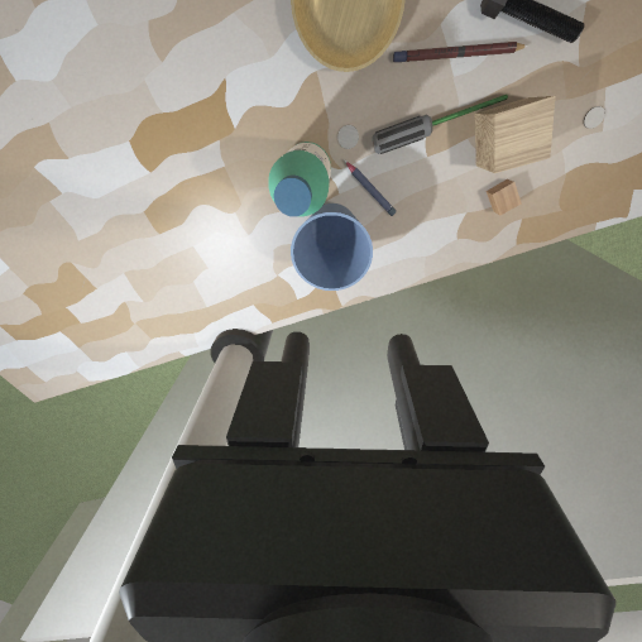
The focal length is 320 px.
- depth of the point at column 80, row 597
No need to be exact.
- Looking through the camera, the point at column 80, row 597 is about 57 cm away.
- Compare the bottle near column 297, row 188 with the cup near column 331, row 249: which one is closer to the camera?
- In the comparison between the bottle near column 297, row 188 and the cup near column 331, row 249, the closer to the camera is the bottle.
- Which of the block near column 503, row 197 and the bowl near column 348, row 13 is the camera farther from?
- Between the block near column 503, row 197 and the bowl near column 348, row 13, the object deeper in the scene is the block.
